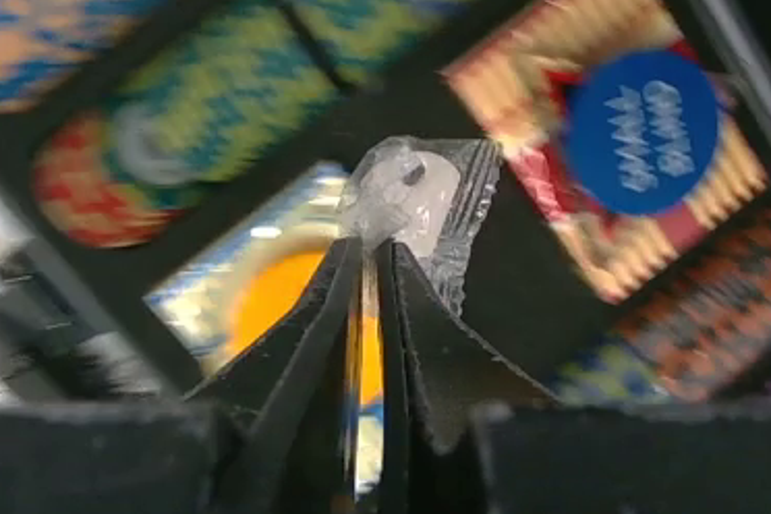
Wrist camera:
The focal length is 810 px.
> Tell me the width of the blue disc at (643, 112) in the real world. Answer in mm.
A gripper closing on the blue disc at (643, 112) needs an opening of about 46 mm.
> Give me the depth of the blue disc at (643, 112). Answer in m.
Looking through the camera, the blue disc at (643, 112) is about 0.233 m away.
